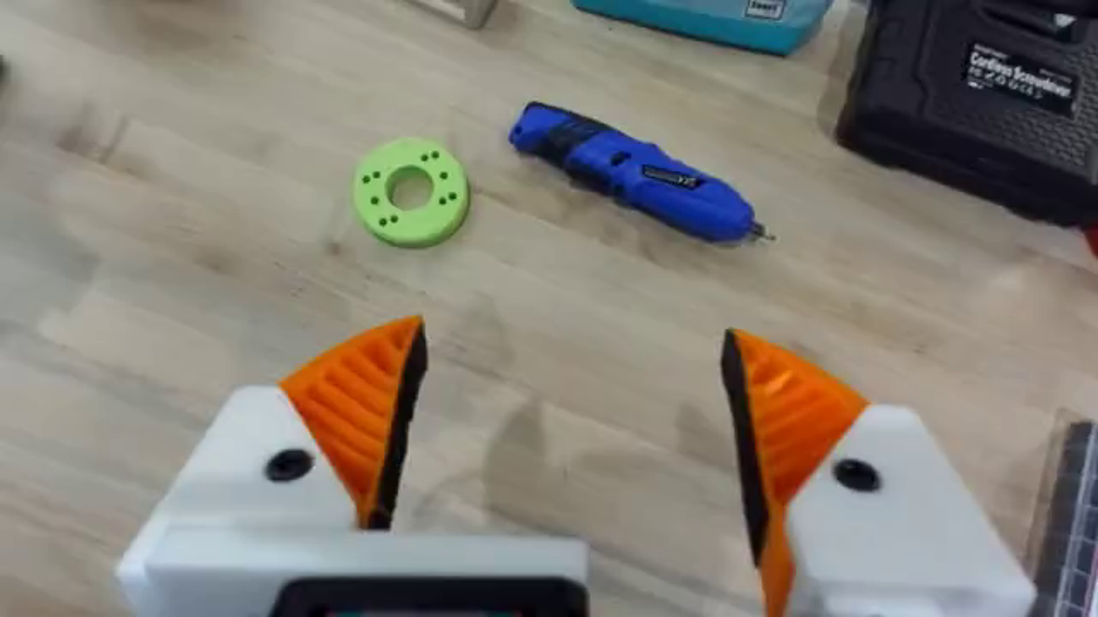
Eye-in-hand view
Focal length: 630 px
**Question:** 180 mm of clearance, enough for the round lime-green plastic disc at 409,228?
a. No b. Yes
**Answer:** b

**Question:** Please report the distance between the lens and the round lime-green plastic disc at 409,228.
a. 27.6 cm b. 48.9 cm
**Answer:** b

